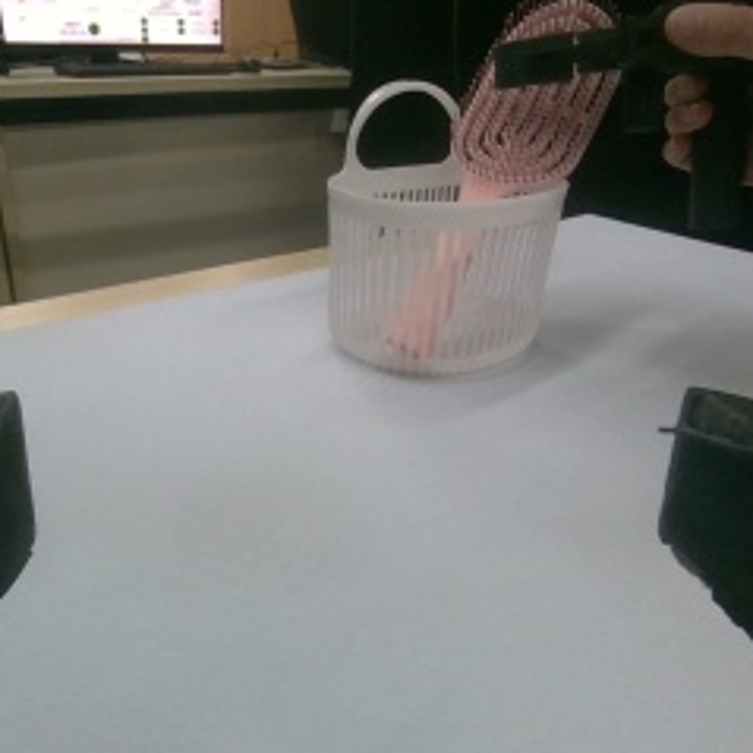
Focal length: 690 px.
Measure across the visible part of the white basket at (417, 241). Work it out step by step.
True size ≈ 11.6 cm
Edges: (332, 211), (548, 255)
Apparent size = √((548 - 332)² + (255 - 211)²) = 220 px
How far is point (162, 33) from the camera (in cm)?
176.5
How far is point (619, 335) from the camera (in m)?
0.420
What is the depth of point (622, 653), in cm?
20.4
